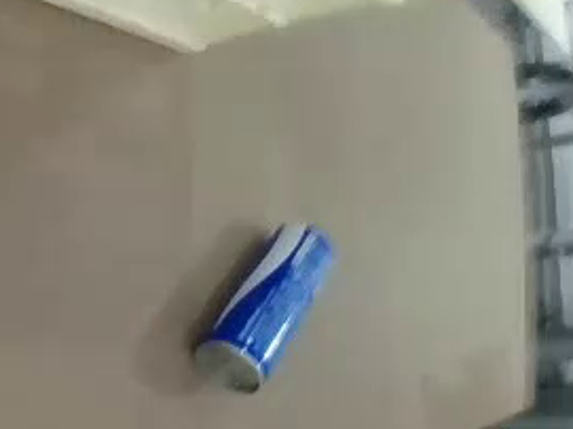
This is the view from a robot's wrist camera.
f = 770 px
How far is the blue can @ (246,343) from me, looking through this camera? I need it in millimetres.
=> The blue can @ (246,343) appears at a camera distance of 497 mm.
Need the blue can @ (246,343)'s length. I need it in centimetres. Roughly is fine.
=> The estimate for the length of the blue can @ (246,343) is 13 cm.
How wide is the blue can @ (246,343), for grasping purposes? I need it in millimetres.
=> The span of the blue can @ (246,343) from edge to edge is 50 mm.
